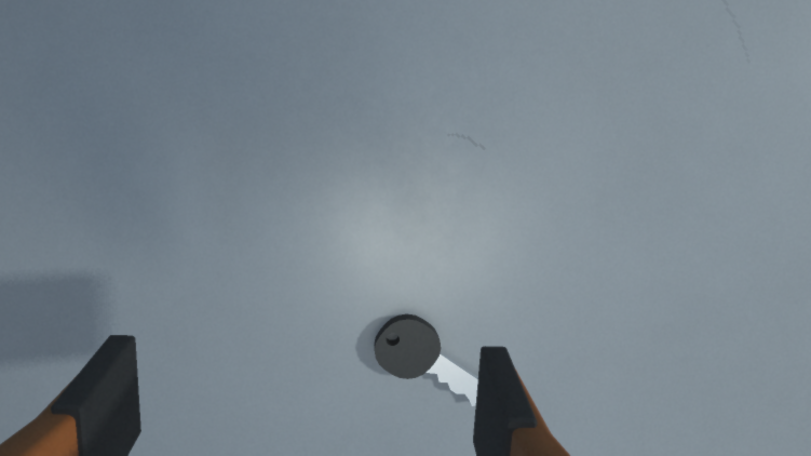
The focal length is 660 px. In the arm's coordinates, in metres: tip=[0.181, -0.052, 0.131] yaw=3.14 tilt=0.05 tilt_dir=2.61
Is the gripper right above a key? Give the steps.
Key: pixel (420, 354)
Where the gripper would land: (318, 278)
Error right in the image ≈ 0.030 m
Error up in the image ≈ -0.022 m
Image right, in the arm's axes = (cos(yaw), sin(yaw)) = (cos(3.14), sin(3.14)) = (-1.000, 0.002)
Image up, in the arm's axes = (-sin(yaw), cos(yaw)) = (-0.002, -1.000)
Move = error right * image right + error up * image up = 0.030 * (-1.000, 0.002) + (-0.022) * (-0.002, -1.000) = (-0.030, 0.022) m
Target = tip + move = (0.181, -0.052) + (-0.030, 0.022) = (0.151, -0.030) m
Distance to move = sqrt((-0.030)^2 + 0.022^2) = 0.037 m
Lined up (within 0.02 m)? 0.037 >= 0.02, so no
